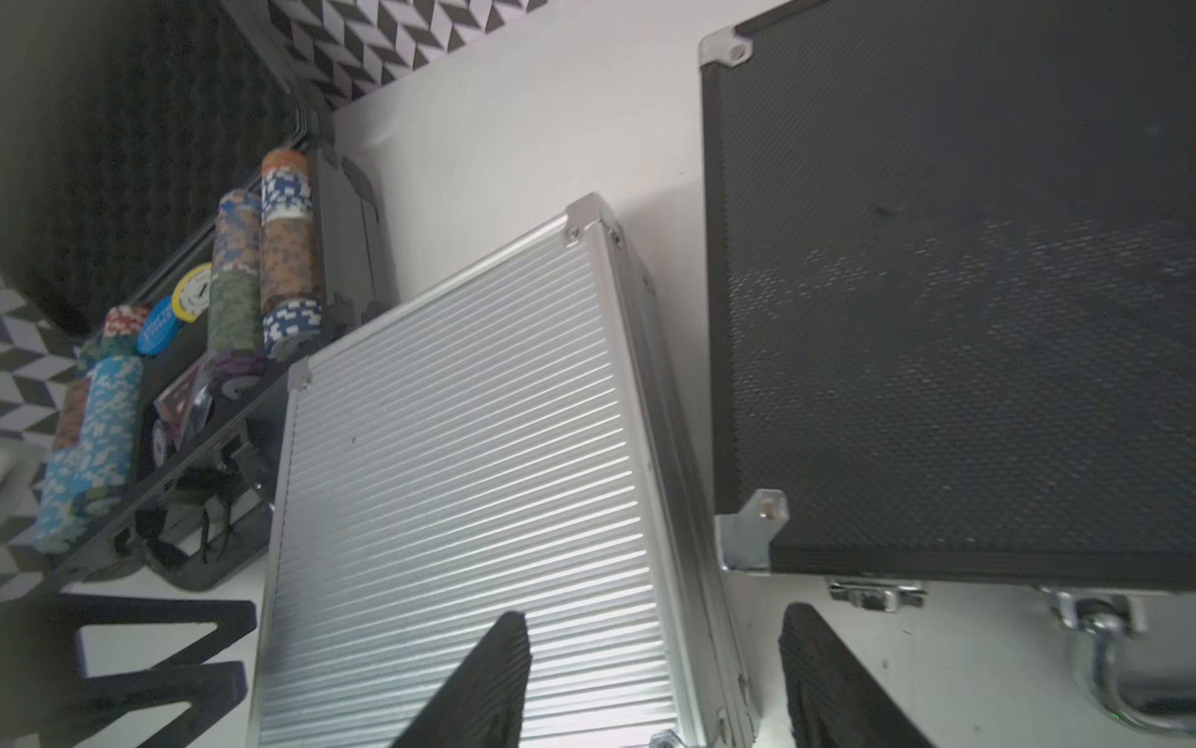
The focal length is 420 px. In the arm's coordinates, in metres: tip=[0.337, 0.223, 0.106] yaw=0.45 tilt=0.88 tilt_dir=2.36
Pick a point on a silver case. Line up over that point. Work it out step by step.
Silver case: pixel (488, 479)
Spot straight below the gripper: (662, 605)
Error right in the picture ≈ -0.070 m
Error up in the picture ≈ 0.039 m
Picture right, in the arm's axes = (cos(yaw), sin(yaw)) = (cos(0.45), sin(0.45)) = (0.900, 0.435)
Picture up, in the arm's axes = (-sin(yaw), cos(yaw)) = (-0.435, 0.900)
Move = error right × picture right + error up × picture up = -0.070 × (0.900, 0.435) + 0.039 × (-0.435, 0.900) = (-0.080, 0.005) m
New position = tip + move = (0.337, 0.223) + (-0.080, 0.005) = (0.257, 0.228) m
Distance to move = √((-0.080)² + 0.005²) = 0.080 m
Already lined up (within 0.02 m)? 0.080 ≥ 0.02, so no
